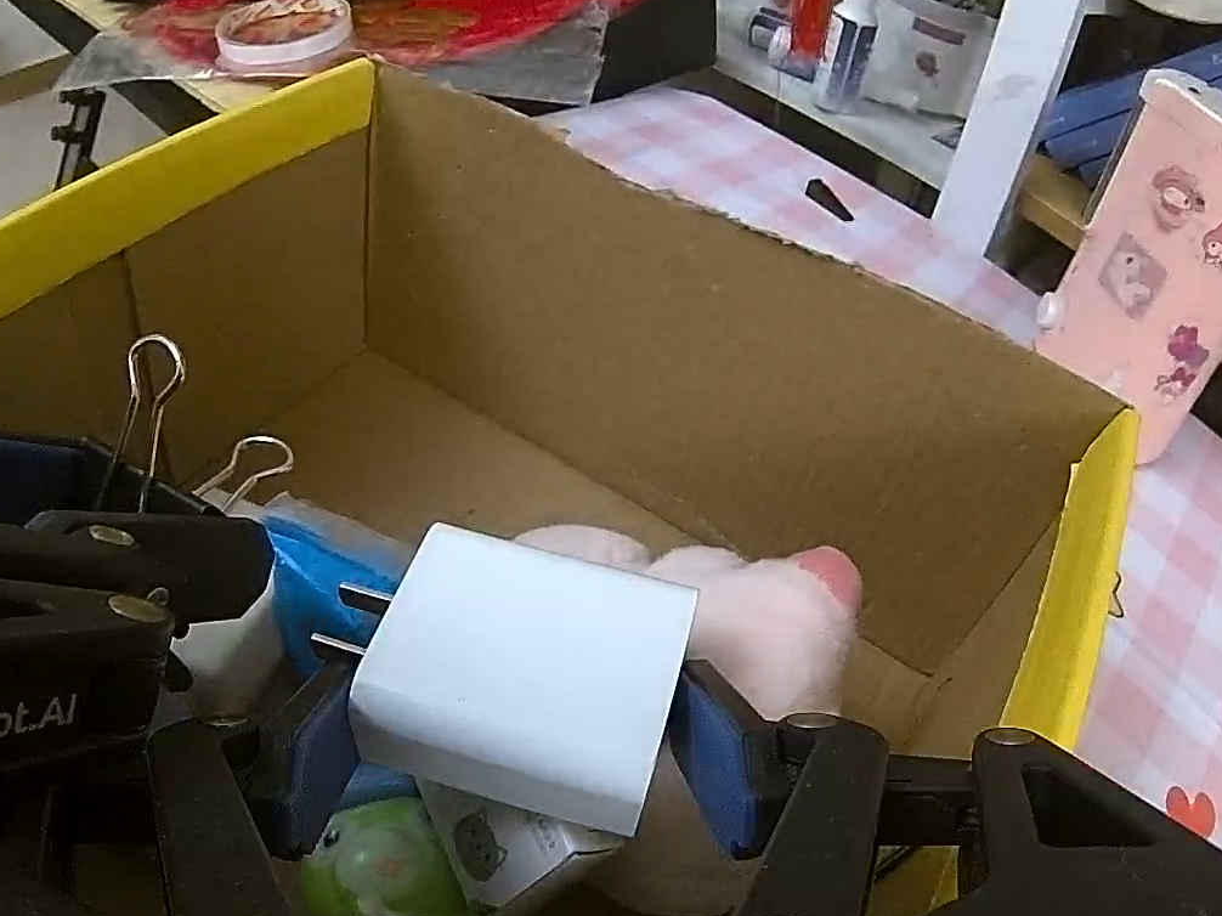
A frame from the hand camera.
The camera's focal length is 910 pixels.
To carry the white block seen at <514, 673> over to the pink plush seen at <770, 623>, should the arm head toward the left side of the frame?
No.

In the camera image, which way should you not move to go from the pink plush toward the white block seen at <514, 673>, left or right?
Right.

